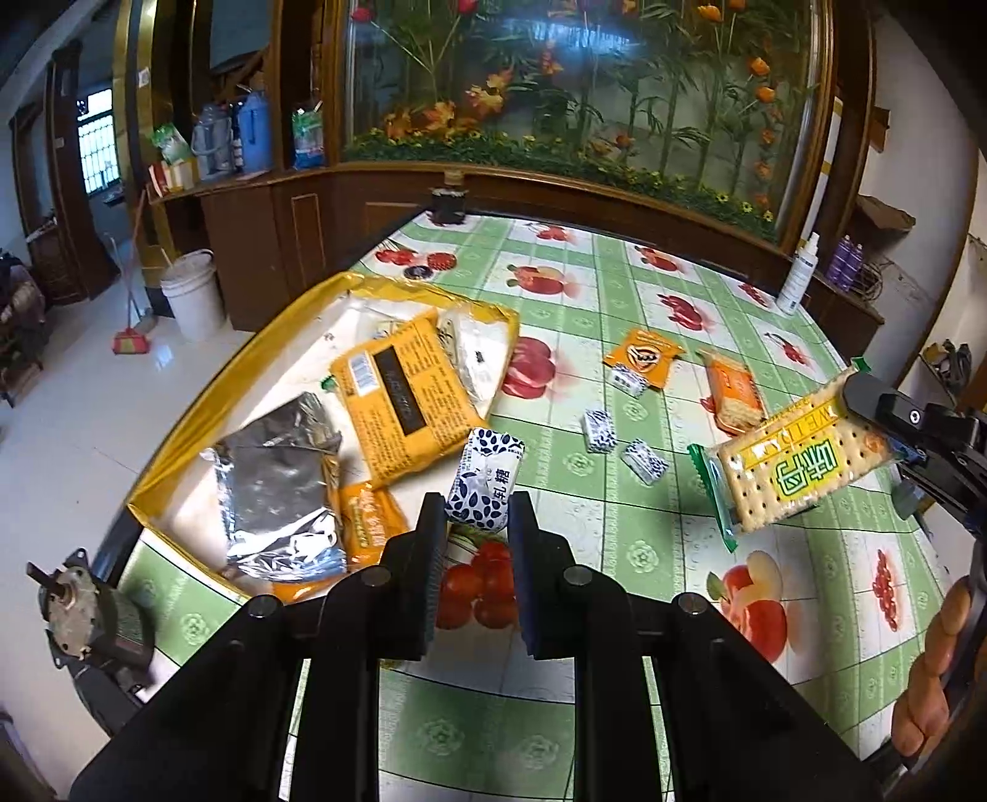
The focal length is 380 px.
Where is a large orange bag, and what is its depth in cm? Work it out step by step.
Pixel: (404, 401)
Endpoints: (352, 421), (457, 377)
Size in pixels = sqrt((457 - 352)^2 + (421 - 377)^2) = 114 px
True size ≈ 6.9 cm
Distance from the camera = focal length * true size / size in pixels = 380 * 6.9 / 114 = 23.0 cm
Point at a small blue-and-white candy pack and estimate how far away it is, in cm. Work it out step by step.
Pixel: (488, 479)
Endpoints: (472, 526), (495, 431)
Size in pixels = sqrt((495 - 472)^2 + (526 - 431)^2) = 98 px
True size ≈ 3.4 cm
Distance from the camera = focal length * true size / size in pixels = 380 * 3.4 / 98 = 13.2 cm
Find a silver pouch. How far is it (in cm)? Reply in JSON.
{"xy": [278, 482], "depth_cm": 18.4}
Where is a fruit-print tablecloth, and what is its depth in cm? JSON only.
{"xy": [617, 556], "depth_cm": 21.4}
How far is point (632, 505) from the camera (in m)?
0.24
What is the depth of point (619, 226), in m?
1.17
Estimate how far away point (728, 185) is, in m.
1.02
